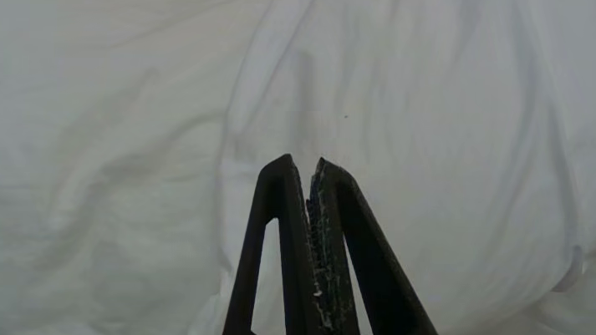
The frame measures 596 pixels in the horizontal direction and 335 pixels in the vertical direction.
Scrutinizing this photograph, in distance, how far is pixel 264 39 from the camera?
1.453 feet

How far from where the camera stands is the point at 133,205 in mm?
395

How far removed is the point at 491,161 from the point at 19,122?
1.121 feet

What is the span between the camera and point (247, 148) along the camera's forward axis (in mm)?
382

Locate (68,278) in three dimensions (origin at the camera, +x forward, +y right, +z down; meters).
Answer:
(0.390, -0.173, 0.083)

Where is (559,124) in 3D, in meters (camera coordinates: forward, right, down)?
(0.353, 0.167, -0.027)

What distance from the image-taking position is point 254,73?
41.7 cm

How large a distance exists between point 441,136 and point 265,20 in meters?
0.192

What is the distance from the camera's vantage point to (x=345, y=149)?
360mm

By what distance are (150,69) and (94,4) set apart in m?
0.115

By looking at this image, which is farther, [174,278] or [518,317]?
[518,317]

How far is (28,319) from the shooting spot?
39.0 centimetres

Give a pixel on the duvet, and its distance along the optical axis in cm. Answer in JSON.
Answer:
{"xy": [25, 149], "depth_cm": 39.6}

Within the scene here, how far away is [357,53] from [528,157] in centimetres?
13.4

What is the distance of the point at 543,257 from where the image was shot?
35.5 cm

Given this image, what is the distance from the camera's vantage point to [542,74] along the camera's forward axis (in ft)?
1.196

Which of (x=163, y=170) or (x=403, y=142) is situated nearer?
(x=403, y=142)

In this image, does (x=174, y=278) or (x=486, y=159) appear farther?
(x=174, y=278)
